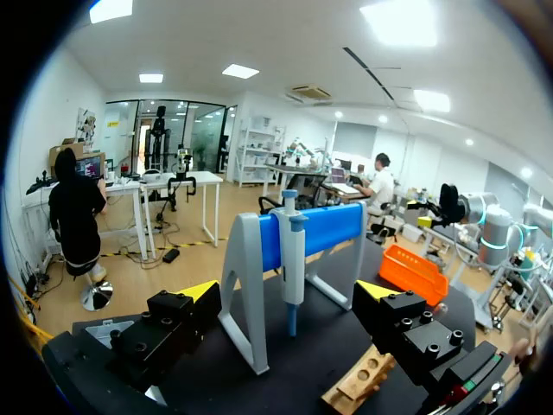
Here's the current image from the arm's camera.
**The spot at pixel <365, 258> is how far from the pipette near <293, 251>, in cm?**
Approximately 58.7 cm

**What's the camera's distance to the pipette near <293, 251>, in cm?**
Approximately 20.7 cm

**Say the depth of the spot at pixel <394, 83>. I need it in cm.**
Approximately 192.2 cm

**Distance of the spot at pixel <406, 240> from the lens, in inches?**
Approximately 117.5 in

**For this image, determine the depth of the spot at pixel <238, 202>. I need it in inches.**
Approximately 132.2 in

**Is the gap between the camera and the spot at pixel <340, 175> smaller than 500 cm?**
Yes

